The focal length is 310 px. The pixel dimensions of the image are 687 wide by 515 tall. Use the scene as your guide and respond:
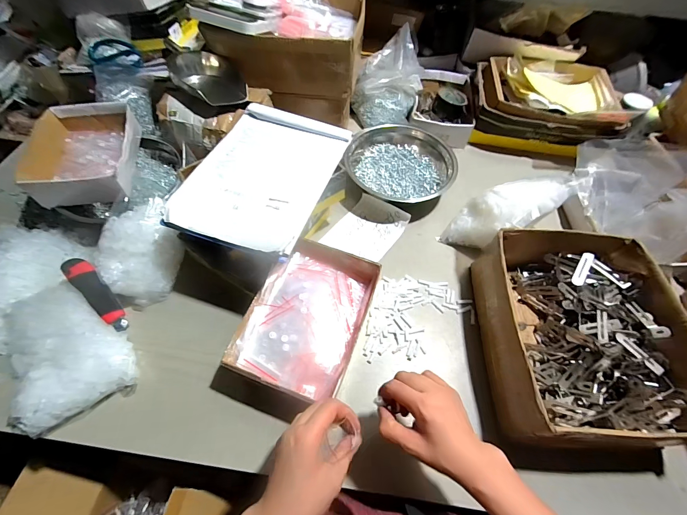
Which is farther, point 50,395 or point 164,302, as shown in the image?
point 164,302

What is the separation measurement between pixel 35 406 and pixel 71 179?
0.396 m

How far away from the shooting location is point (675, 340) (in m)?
0.472

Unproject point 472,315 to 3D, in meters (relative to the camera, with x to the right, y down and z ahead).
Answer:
(0.237, 0.108, 0.573)

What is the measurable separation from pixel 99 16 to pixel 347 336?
0.914 metres

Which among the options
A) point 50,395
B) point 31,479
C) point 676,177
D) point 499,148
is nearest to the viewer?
point 50,395

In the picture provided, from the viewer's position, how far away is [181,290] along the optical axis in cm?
59.0

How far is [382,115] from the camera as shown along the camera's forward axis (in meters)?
0.822

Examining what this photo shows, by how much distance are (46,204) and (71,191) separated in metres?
0.047

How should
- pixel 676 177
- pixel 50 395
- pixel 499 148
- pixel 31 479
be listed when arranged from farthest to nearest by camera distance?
pixel 499 148, pixel 676 177, pixel 31 479, pixel 50 395

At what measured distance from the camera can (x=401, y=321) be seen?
568 millimetres

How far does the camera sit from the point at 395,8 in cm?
88.9

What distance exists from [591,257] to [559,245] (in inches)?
2.26

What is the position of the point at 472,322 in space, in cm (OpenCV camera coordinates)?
(23.5, 11.8, 56.8)

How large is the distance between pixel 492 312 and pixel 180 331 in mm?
541

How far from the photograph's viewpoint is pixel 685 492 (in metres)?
0.452

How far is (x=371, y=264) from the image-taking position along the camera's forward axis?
55.8 centimetres

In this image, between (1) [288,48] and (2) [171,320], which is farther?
(1) [288,48]

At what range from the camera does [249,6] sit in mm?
662

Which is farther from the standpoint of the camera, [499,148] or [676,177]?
[499,148]

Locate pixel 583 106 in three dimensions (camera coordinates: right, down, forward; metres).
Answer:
(0.643, -0.404, 0.837)

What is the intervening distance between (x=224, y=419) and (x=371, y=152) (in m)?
0.633

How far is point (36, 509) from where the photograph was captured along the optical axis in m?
0.512
